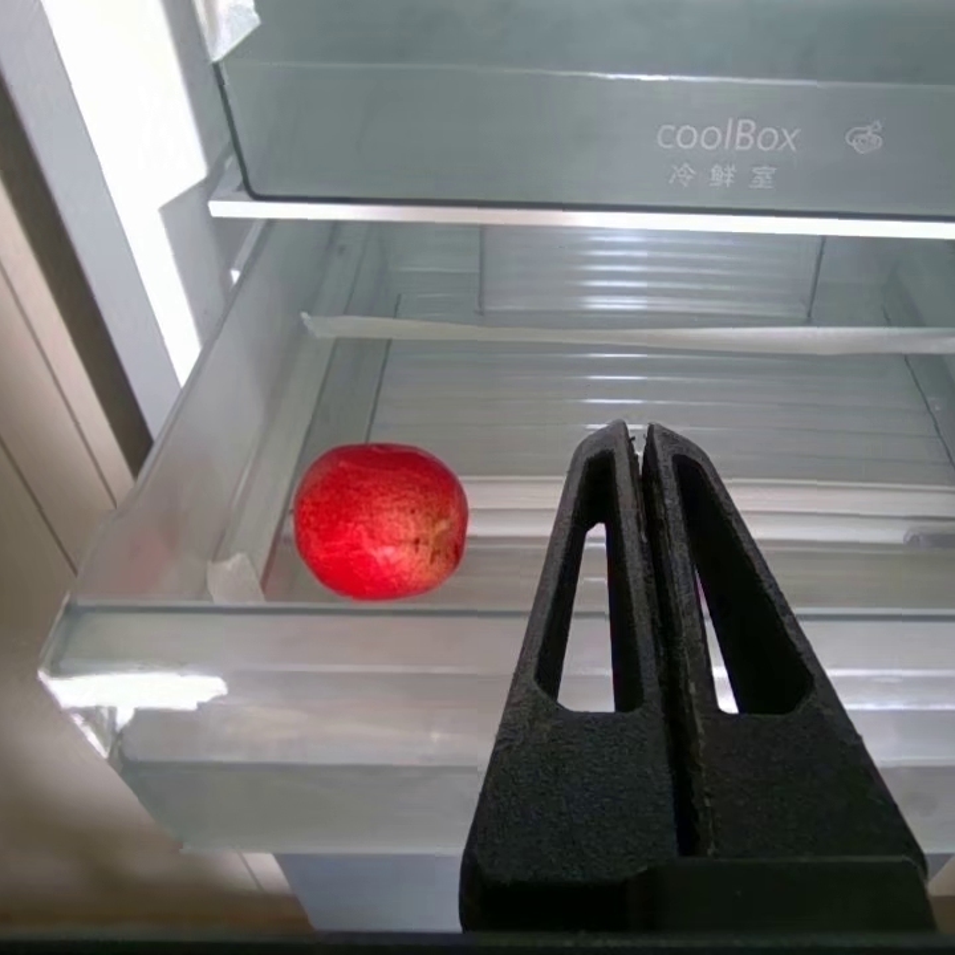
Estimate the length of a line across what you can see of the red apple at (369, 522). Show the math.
Real size ≈ 9.0 cm
Opposite edges: (292, 522), (468, 522)
Apparent size = 468 - 292 = 176 px
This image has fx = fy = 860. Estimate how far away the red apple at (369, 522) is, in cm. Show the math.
Depth = focal length × real size / apparent size = 860 × 9.0 / 176 = 44.0 cm
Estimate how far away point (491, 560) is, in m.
0.470
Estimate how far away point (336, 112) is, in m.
0.412
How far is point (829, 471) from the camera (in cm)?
52.7
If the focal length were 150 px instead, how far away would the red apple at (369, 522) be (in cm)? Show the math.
Depth = focal length × real size / apparent size = 150 × 9.0 / 176 = 7.7 cm
